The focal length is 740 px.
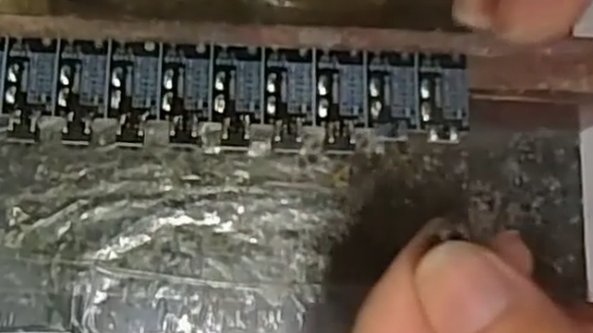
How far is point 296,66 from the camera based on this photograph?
156 millimetres

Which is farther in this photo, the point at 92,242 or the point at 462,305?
the point at 92,242

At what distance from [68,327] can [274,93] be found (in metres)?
0.083

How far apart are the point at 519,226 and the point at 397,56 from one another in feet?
0.228

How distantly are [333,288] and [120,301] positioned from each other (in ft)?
0.180

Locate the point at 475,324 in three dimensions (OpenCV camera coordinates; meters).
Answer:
(0.032, 0.029, 0.141)

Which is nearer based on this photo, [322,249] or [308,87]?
[308,87]

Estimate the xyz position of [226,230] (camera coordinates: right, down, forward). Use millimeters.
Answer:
(-18, 17, 192)

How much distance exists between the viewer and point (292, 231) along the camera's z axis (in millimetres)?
194

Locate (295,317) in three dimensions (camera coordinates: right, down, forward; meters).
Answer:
(-0.001, 0.039, 0.192)

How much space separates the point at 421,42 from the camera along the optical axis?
0.162 meters

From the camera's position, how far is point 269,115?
0.153 m

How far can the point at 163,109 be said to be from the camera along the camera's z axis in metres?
0.150

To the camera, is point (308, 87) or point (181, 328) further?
point (181, 328)

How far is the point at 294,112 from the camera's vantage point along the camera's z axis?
154mm

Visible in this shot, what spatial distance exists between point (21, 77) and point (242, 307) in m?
0.082

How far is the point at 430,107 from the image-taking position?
15.9cm

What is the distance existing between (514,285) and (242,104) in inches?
2.45

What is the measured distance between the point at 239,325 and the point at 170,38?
78mm

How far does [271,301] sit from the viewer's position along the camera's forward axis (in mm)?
192

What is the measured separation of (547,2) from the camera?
127 millimetres
